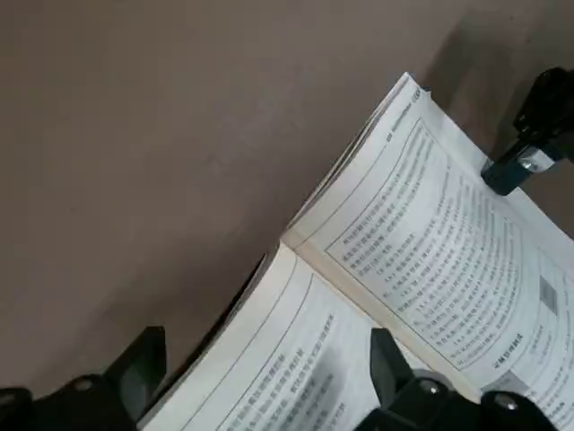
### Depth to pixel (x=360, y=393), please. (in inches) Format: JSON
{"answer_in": 6.8}

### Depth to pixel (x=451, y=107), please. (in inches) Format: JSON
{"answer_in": 10.9}

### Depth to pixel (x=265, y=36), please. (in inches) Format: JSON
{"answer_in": 8.9}

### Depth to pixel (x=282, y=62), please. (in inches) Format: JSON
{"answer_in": 9.0}

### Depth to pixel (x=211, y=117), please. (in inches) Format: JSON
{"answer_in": 8.1}

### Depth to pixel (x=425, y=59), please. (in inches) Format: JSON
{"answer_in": 10.8}

